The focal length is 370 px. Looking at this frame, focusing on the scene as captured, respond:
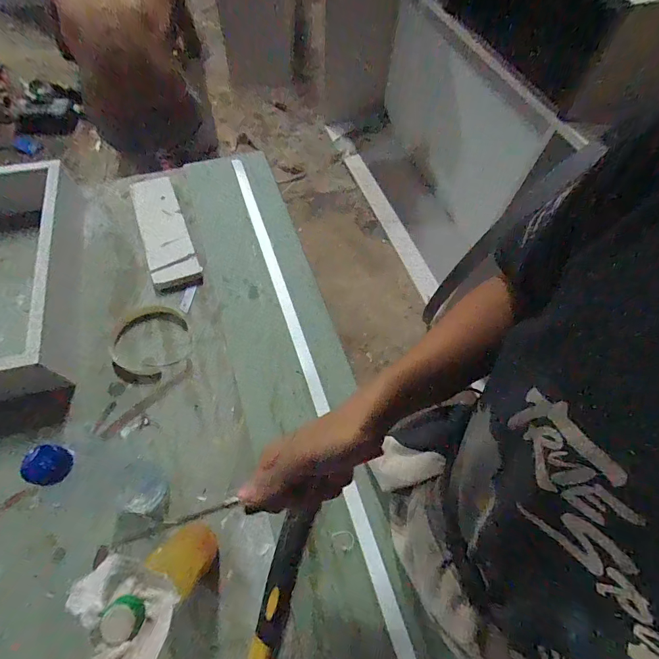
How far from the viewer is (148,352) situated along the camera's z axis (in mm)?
597

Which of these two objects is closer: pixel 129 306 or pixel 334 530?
pixel 334 530

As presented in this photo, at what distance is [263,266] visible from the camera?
26.65 inches

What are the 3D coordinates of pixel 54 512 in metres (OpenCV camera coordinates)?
(-0.364, 0.242, 0.484)

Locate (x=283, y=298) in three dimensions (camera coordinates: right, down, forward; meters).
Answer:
(-0.080, -0.053, 0.640)

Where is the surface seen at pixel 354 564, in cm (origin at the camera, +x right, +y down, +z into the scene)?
(3.1, 29.8, 46.4)

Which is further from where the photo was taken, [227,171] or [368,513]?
[227,171]

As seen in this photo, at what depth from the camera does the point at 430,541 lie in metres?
0.373

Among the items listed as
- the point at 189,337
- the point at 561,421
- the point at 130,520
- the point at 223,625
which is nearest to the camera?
the point at 561,421

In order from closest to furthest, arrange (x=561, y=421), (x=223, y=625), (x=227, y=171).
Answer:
(x=561, y=421) → (x=223, y=625) → (x=227, y=171)

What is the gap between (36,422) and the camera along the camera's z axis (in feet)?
1.763

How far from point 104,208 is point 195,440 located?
539 millimetres

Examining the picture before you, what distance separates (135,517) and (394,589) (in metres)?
0.344

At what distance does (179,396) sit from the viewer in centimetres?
56.3

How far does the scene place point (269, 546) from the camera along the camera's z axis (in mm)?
478

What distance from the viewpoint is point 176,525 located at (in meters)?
0.471

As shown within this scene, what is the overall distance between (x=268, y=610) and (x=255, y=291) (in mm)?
459

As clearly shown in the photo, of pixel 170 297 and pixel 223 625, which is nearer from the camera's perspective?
pixel 223 625

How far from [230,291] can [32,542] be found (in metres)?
0.436

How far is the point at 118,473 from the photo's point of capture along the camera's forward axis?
513 millimetres

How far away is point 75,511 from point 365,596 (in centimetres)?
39.1

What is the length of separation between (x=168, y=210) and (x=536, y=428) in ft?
2.439

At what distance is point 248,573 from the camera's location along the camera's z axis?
46.3 centimetres
